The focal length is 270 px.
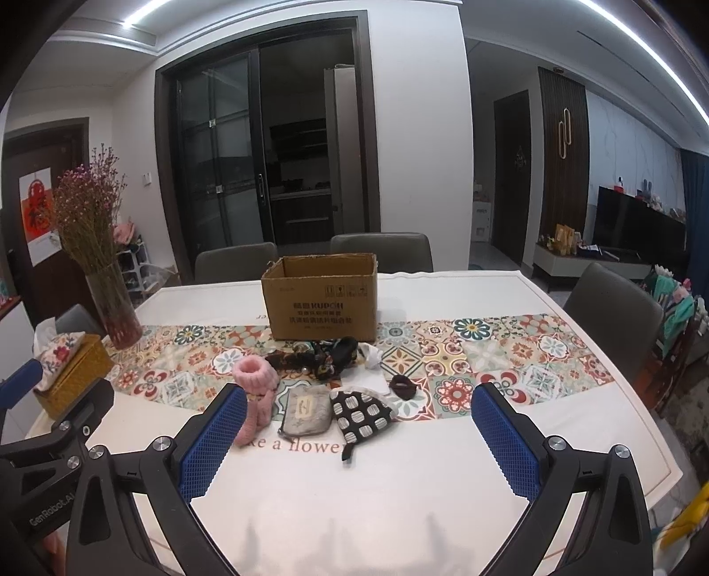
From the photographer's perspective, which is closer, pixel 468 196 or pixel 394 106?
pixel 394 106

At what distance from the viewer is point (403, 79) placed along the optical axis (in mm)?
1173

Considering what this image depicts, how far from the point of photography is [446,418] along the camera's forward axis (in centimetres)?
39.0

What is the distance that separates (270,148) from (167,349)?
358.9cm

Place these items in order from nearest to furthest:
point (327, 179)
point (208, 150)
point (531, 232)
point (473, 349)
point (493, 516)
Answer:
point (493, 516), point (473, 349), point (208, 150), point (531, 232), point (327, 179)

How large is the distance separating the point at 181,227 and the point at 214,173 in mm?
506

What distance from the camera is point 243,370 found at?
459mm

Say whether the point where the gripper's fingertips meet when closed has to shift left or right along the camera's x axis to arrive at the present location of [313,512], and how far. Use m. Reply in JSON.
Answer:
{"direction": "left", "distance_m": 0.059}

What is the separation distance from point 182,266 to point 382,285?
1.769 metres

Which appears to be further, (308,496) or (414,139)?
(414,139)

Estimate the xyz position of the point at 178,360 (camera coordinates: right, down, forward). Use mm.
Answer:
(-434, 131, 544)

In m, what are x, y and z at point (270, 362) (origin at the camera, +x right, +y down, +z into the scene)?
(-0.170, 0.110, 0.501)

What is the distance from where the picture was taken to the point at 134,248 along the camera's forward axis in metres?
1.516

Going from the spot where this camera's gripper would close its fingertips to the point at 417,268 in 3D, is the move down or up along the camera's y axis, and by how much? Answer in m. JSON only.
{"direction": "up", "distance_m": 0.167}

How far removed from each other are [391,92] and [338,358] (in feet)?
5.060

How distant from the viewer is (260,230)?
70.10 inches

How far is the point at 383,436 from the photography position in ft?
1.225

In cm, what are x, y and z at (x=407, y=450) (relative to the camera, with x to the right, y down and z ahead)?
(6.9, 20.7, 34.7)

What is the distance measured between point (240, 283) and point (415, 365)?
2.323 feet

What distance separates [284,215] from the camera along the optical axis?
3511mm

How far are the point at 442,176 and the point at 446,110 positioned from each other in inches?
16.71

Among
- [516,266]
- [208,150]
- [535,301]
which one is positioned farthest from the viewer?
[516,266]

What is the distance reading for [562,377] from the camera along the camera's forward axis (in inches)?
16.53

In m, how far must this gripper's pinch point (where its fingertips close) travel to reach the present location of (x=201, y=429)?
0.077

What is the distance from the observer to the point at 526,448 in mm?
65

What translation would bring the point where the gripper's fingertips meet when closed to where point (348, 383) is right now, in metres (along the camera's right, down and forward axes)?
(-0.020, 0.102, 0.343)
